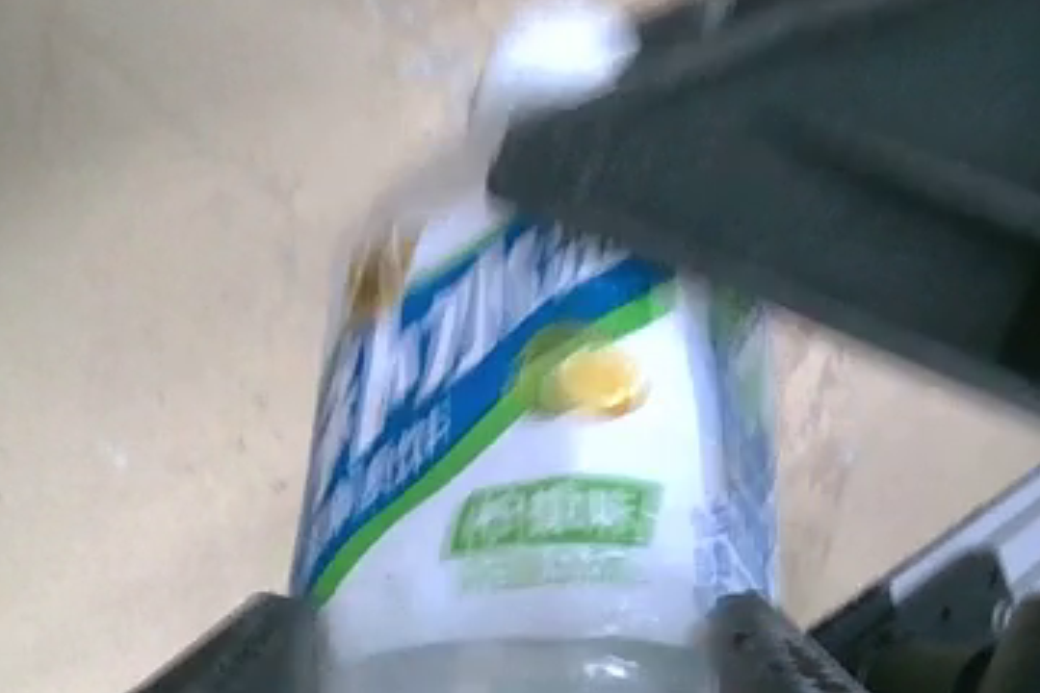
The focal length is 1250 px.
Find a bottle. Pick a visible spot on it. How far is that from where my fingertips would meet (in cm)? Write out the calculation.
Where the fingertips would meet: pixel (521, 613), depth ≈ 14.8 cm
Bottle: pixel (535, 506), depth ≈ 15.0 cm
Ahead = object depth − fingertip depth = 15.0 − 14.8 = 0.2 cm
Right of the fingertips ≈ 0.2 cm
Down from the fingertips ≈ -1.2 cm
Straight-line distance = √(ahead² + right² + down²) = √(0.2² + 0.2² + (-1.2)²) = 1.2 cm
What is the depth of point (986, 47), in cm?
15.7
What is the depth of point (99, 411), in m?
0.41
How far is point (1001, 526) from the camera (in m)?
0.64
